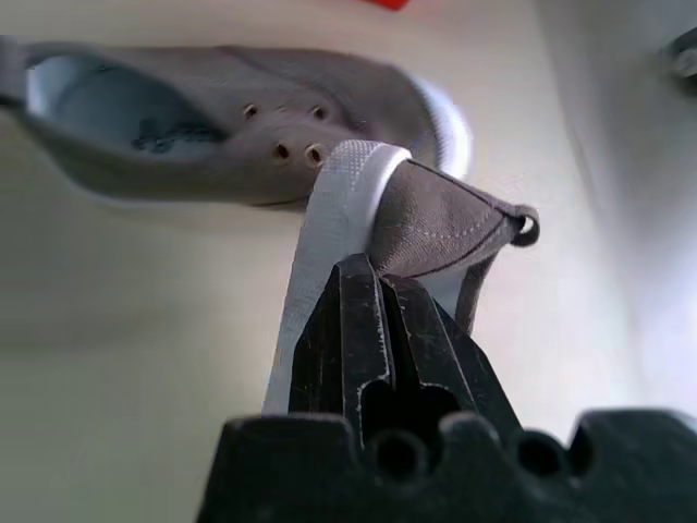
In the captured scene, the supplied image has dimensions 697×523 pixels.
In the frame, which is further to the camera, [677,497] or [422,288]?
[422,288]

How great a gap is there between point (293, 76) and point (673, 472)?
6.37 inches

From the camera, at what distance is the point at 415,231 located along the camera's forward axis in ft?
0.365

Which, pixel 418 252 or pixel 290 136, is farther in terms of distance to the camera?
pixel 290 136

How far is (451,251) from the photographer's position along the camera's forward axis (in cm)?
11.0

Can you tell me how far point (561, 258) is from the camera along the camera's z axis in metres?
0.208

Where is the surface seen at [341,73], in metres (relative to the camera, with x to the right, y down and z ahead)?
(-0.001, -0.076, 0.174)

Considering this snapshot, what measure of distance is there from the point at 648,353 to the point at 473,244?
0.567 ft

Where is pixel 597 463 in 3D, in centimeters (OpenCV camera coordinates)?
(3.1, 2.5, 5.2)

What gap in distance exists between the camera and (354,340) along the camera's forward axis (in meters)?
0.067

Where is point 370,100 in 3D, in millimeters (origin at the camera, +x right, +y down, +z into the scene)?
(12, -66, 177)

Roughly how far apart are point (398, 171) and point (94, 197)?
0.334 ft

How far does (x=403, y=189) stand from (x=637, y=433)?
7.5 centimetres

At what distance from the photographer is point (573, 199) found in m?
0.216

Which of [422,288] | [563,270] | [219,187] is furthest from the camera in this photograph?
[563,270]

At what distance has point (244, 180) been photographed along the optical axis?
15.2 centimetres

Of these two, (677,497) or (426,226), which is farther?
(426,226)

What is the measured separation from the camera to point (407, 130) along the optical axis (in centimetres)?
18.0

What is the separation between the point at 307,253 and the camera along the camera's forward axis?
0.412 ft

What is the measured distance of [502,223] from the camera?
0.113 metres

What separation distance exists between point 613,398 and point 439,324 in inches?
7.38

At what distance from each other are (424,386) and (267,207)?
11.0cm

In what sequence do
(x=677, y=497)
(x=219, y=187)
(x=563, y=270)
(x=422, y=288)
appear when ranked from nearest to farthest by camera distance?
(x=677, y=497)
(x=422, y=288)
(x=219, y=187)
(x=563, y=270)
